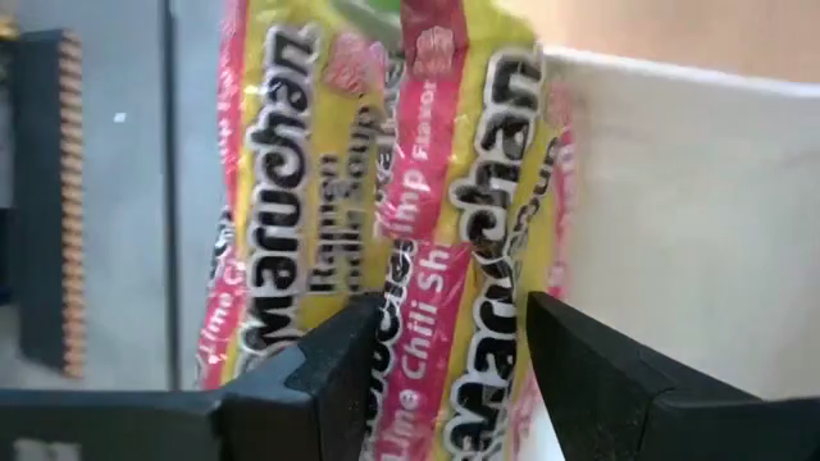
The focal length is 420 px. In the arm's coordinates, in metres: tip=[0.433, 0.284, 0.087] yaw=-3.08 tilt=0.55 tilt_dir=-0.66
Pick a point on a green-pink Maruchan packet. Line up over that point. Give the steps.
Green-pink Maruchan packet: pixel (423, 192)
Where the gripper would land: (452, 307)
Offset right in the image ≈ 0.005 m (as if seen from straight overhead; perspective puts the point's pixel left of the landing spot)
Offset up in the image ≈ 0.028 m
Image right, in the arm's axes = (cos(yaw), sin(yaw)) = (cos(-3.08), sin(-3.08)) = (-0.998, -0.062)
Image up, in the arm's axes = (-sin(yaw), cos(yaw)) = (0.062, -0.998)
Move = offset right × image right + offset up × image up = 0.005 × (-0.998, -0.062) + 0.028 × (0.062, -0.998) = (-0.003, -0.028) m
Goal = tip + move = (0.433, 0.284) + (-0.003, -0.028) = (0.430, 0.256) m
Length of the move = √((-0.003)² + (-0.028)²) = 0.028 m
Lined up before the move (within 0.02 m)? 0.028 ≥ 0.02, so no
